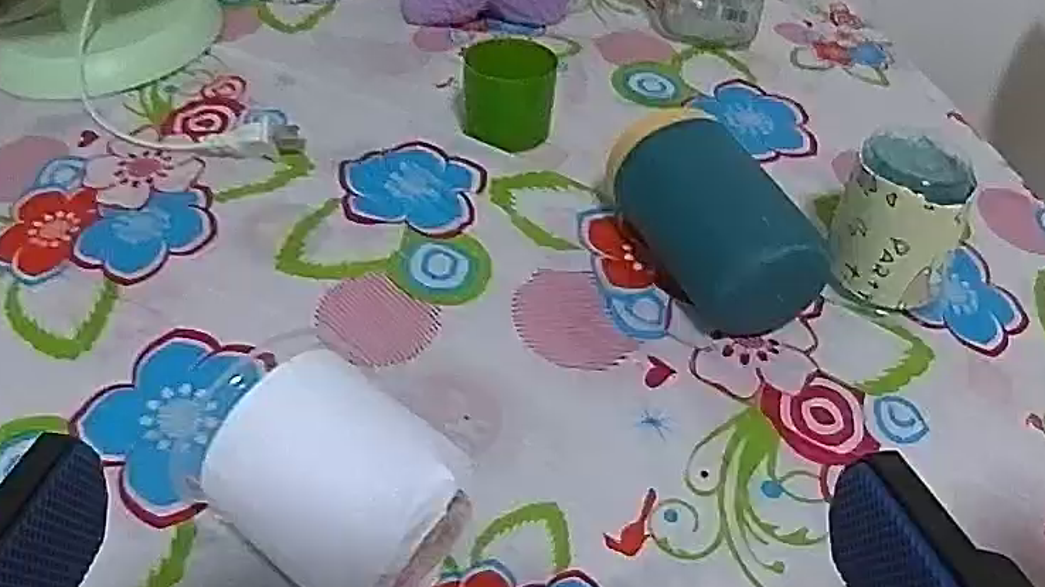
With the gripper fingers opening to 20 millimeters, is the green cup seen at [509, 94] too wide to fit between them? Format: JSON
Answer: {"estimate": true}
The white cup seen at [336, 490] stays put; to reach it, must the pale printed mug move farther from the camera or closer to it? Format: JSON
Answer: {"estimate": "closer"}
Look at the teal tumbler. Is the white cup seen at [336, 490] closer to the camera than that, or farther? Format: JSON
Answer: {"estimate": "closer"}
